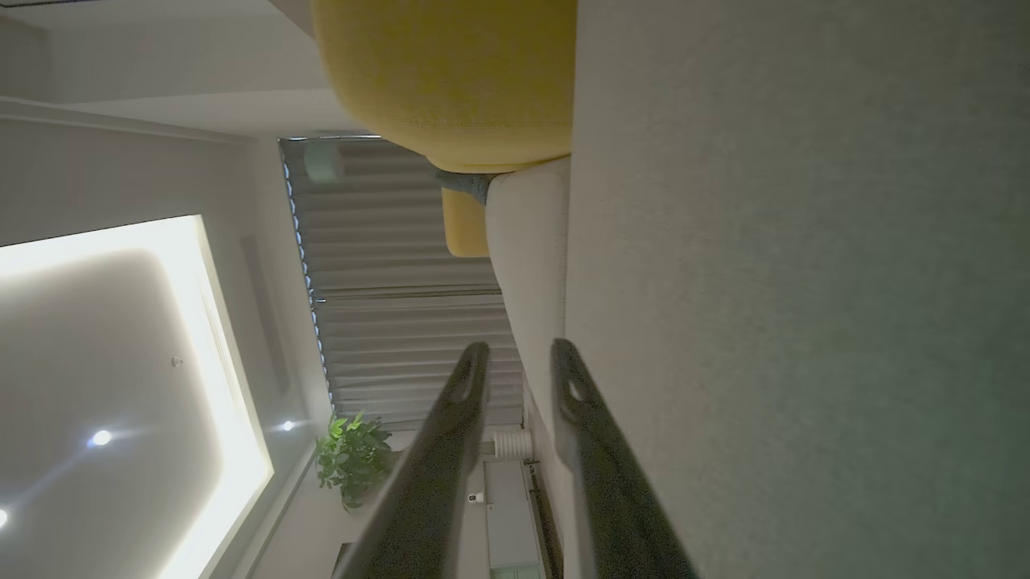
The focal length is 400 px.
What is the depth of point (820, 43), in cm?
11.2
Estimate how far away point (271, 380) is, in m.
3.694
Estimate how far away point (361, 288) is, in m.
3.952
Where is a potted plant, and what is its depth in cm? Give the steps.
Location: (356, 455)
Endpoints: (324, 487), (380, 425)
Size in pixels = √((380 - 324)² + (487 - 425)²) = 84 px
True size ≈ 78.6 cm
Distance = focal length × true size / size in pixels = 400 × 78.6 / 84 = 374.3 cm
